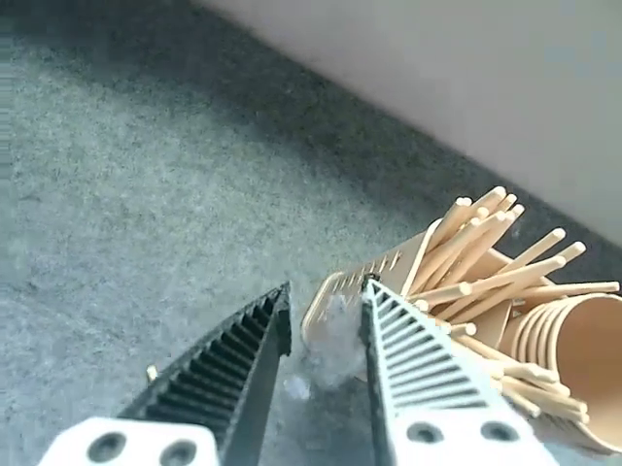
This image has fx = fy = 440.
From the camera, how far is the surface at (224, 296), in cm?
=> I'd estimate 33.8cm.
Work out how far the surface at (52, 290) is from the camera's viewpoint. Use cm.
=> 30.4cm, roughly.
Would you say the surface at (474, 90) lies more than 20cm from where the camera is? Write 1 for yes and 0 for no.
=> 1
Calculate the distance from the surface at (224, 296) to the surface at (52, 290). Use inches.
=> Best guess: 4.6in.
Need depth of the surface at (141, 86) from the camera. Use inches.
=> 14.6in or so.
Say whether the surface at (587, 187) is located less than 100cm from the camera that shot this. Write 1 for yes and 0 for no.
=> 1
